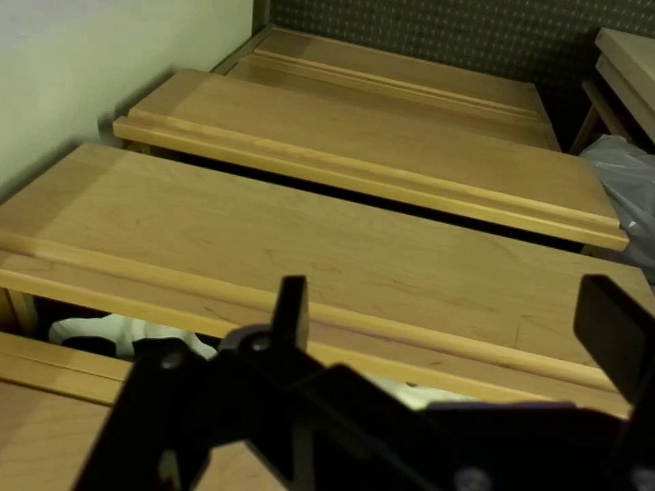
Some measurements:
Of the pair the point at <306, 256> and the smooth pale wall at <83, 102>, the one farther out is the smooth pale wall at <83, 102>.
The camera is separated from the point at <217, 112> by 65.0 cm.
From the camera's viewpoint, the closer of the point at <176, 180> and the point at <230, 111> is the point at <176, 180>.
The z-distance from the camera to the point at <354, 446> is 8.1 cm.
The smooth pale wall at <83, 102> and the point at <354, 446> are 60.2 cm apart.
